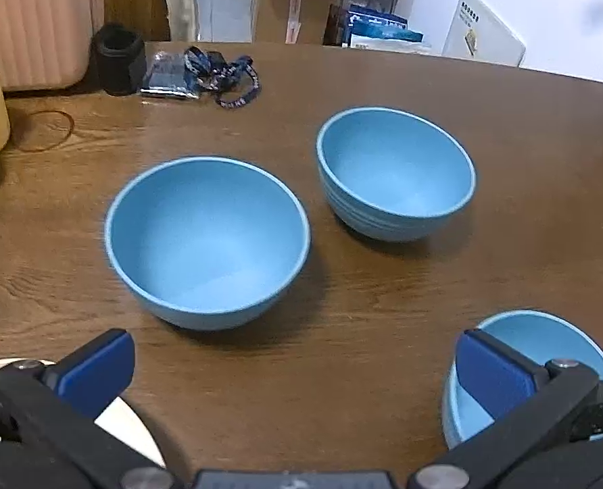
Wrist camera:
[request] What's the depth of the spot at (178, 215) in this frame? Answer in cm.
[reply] 42.1 centimeters
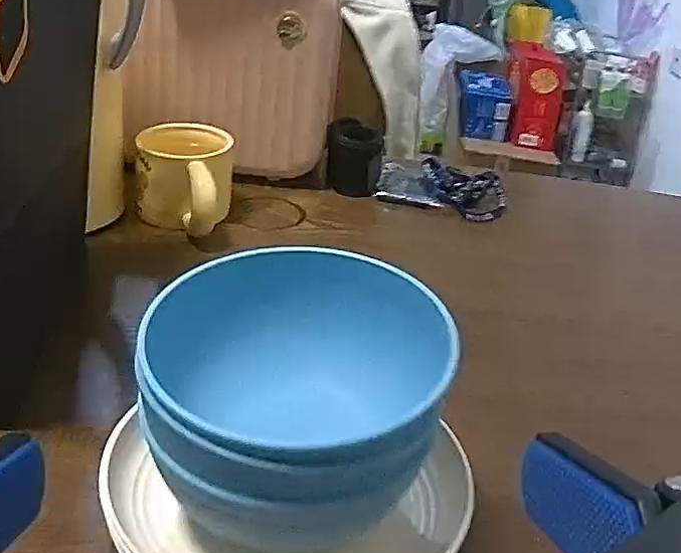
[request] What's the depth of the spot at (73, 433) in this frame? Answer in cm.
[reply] 45.8 centimeters
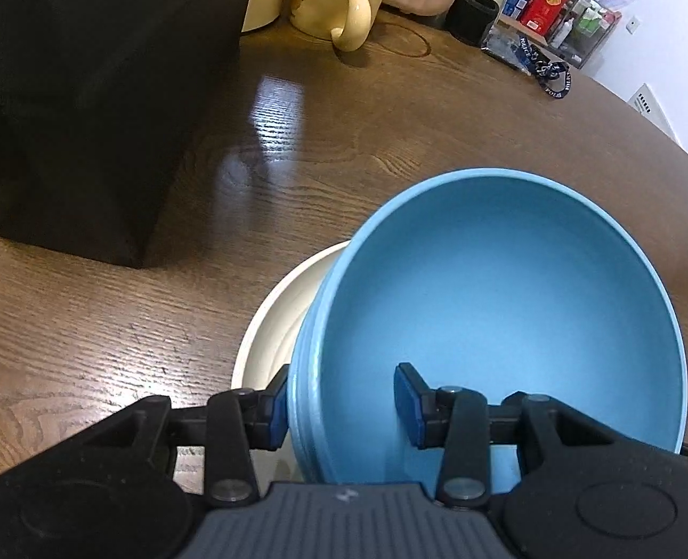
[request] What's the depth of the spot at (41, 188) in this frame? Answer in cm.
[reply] 15.1 centimeters
